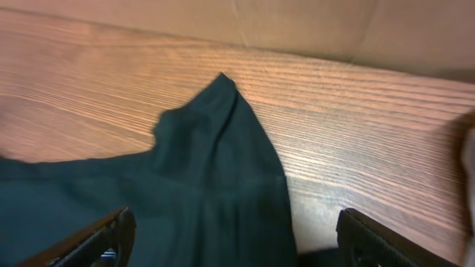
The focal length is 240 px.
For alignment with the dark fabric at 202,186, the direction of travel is left.
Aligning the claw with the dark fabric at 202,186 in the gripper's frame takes 4.0 cm left and 10.6 cm down.
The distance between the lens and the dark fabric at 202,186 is 28.5 cm.
